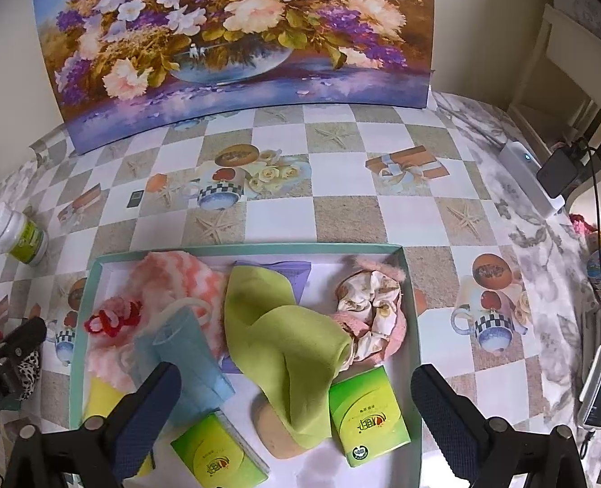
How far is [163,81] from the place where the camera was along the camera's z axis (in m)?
0.315

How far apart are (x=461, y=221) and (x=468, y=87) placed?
34.4cm

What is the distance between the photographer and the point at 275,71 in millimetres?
325

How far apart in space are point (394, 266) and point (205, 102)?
337 millimetres

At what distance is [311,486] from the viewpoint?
14.8 centimetres

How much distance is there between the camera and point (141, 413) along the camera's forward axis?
0.208ft

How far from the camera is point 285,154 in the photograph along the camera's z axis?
0.309 metres

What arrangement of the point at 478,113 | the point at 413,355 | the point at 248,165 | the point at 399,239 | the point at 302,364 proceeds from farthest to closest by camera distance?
the point at 478,113
the point at 248,165
the point at 399,239
the point at 413,355
the point at 302,364

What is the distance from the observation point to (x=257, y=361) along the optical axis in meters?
0.172

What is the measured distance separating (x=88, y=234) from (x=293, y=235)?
26.2 centimetres

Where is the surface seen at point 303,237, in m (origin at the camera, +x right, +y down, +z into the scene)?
(0.003, -0.006, 0.255)

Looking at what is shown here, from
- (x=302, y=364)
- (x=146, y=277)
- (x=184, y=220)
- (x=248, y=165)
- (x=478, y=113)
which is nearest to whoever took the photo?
(x=302, y=364)

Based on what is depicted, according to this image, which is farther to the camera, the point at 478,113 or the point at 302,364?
the point at 478,113

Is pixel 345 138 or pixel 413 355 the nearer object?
pixel 413 355

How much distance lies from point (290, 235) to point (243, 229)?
0.046 m

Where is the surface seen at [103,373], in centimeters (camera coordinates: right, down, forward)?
(-15.7, 9.7, 15.9)

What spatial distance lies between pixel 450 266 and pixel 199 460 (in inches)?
10.65

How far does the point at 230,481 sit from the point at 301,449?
0.186ft

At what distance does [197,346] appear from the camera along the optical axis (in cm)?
14.9

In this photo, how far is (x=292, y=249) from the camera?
225 millimetres

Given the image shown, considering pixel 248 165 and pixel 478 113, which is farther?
pixel 478 113

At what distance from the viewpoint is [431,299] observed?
222mm

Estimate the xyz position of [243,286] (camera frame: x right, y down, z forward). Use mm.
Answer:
(-37, 28, 176)
